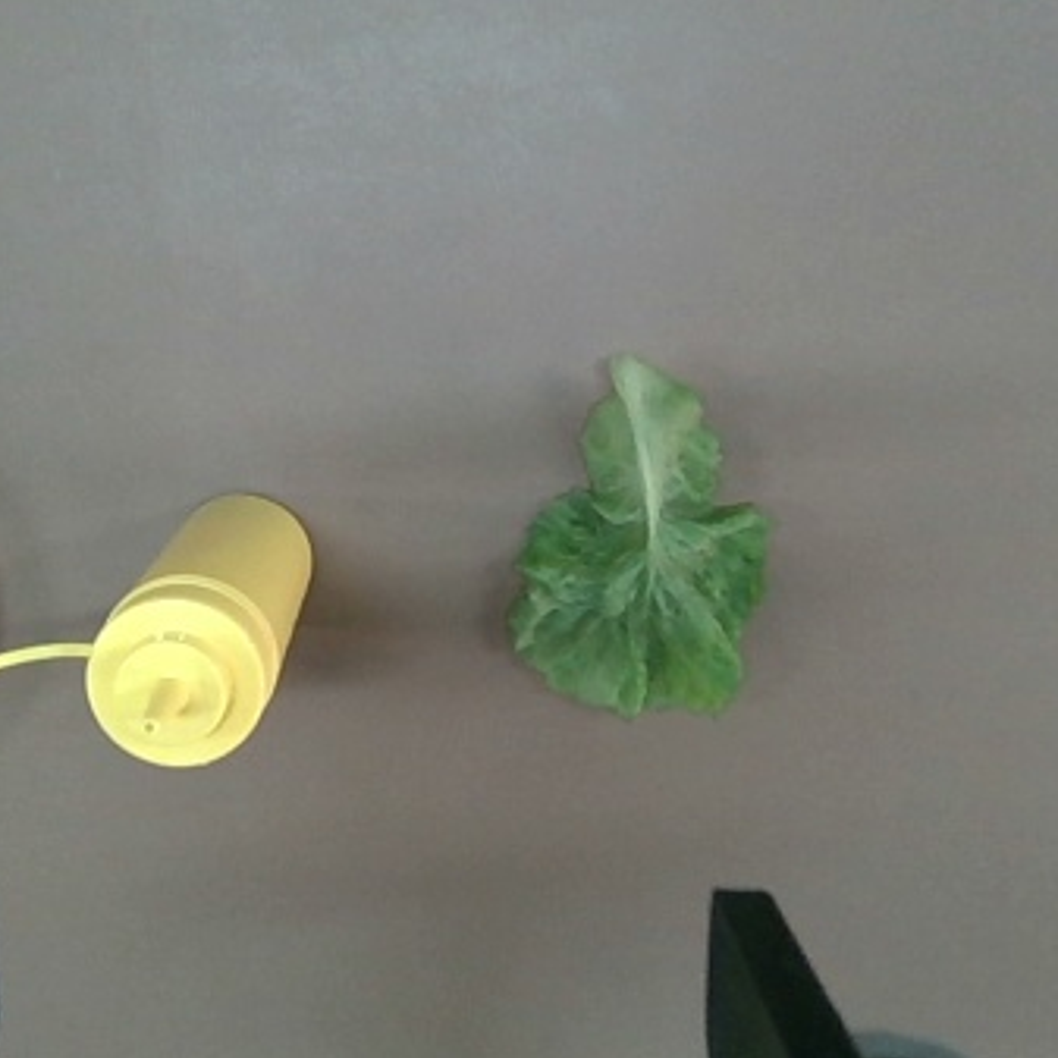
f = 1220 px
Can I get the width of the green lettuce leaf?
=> About 10.8 cm
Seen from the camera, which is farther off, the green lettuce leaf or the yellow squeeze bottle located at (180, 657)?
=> The green lettuce leaf
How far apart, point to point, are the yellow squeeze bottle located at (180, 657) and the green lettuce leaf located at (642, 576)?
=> About 23.5 cm
